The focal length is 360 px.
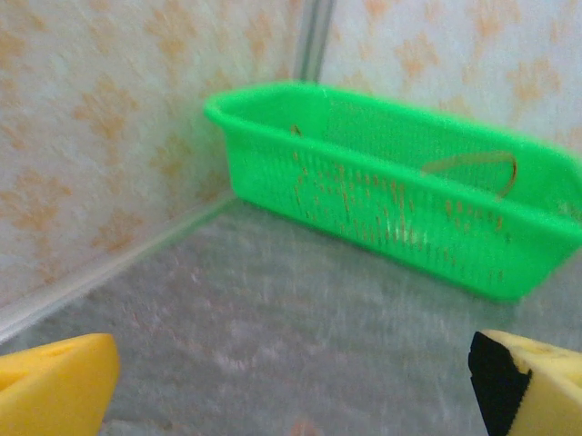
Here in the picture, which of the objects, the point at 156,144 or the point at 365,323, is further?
the point at 156,144

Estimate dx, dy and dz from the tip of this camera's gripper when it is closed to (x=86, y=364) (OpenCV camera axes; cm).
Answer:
(-4.8, -0.1, -1.1)

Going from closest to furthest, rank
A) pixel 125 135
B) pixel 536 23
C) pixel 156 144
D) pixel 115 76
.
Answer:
pixel 115 76
pixel 125 135
pixel 156 144
pixel 536 23

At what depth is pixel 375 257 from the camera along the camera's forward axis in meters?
0.337

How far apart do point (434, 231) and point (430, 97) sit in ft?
0.915

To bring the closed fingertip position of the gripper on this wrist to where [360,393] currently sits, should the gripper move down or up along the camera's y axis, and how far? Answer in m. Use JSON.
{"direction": "down", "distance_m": 0.070}

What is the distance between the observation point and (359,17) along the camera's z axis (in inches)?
19.53

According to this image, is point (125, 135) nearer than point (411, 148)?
Yes

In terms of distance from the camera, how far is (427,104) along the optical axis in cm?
49.5

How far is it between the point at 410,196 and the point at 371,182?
32 millimetres

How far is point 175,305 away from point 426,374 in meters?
0.175

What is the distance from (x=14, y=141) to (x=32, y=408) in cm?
24.3

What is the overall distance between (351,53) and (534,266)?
384 millimetres

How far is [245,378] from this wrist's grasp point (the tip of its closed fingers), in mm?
133

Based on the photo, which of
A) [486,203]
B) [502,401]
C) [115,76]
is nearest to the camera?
[502,401]

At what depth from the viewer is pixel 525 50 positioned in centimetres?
42.2

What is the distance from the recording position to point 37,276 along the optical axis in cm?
29.6

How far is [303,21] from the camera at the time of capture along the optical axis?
0.500 metres

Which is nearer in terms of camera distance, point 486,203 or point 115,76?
point 486,203

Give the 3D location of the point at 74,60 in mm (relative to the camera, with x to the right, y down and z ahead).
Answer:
(-155, -116, 258)

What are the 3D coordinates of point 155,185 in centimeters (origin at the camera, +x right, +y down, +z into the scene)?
(-13.9, -3.5, 37.7)

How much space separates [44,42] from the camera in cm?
23.7

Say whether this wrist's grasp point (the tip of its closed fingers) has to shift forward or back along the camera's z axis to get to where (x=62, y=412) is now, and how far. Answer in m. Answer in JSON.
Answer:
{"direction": "back", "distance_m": 0.019}

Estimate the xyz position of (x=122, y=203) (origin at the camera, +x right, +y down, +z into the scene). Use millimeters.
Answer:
(-160, -15, 346)

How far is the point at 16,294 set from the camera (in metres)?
0.286

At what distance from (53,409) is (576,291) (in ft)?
1.396

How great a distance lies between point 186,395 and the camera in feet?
0.640
